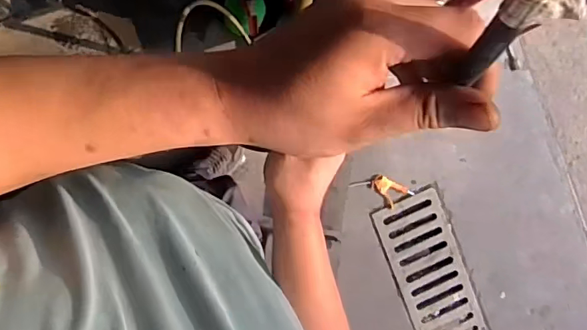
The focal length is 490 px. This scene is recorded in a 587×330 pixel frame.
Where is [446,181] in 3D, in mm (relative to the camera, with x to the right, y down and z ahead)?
(523, 52, 1704)

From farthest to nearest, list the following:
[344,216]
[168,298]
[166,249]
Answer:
[344,216] → [166,249] → [168,298]

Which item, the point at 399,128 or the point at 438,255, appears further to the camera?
the point at 438,255

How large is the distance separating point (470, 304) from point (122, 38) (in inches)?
58.91

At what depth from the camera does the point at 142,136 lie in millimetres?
262

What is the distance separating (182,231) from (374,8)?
248 millimetres

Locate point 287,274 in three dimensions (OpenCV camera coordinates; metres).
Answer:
(-0.006, 0.112, 0.520)

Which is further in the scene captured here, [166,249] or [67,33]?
[67,33]

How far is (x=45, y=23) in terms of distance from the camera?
1.375m

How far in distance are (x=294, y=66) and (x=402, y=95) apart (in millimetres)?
56

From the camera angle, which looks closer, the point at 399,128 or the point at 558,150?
the point at 399,128

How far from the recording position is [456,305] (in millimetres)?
1816

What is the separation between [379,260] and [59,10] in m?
1.267

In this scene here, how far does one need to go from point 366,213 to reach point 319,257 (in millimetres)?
1113

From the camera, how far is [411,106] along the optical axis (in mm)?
246

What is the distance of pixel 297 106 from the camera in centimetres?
24.2

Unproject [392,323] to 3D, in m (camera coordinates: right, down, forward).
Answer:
(0.344, 0.546, 1.765)

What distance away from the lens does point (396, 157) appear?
1.657 m

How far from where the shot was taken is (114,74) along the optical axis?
0.867ft

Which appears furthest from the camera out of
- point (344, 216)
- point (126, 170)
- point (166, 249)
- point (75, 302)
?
point (344, 216)

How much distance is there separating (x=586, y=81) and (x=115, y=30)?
1.673 meters

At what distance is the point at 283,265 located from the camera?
523 millimetres

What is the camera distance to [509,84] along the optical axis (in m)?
1.674
